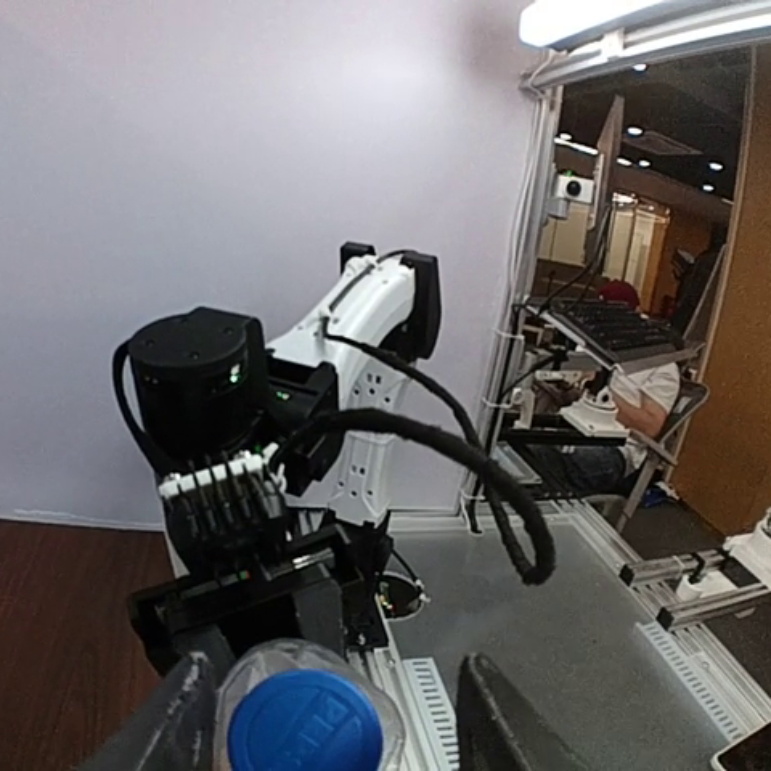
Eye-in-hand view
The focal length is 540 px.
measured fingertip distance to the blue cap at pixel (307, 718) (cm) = 0.9
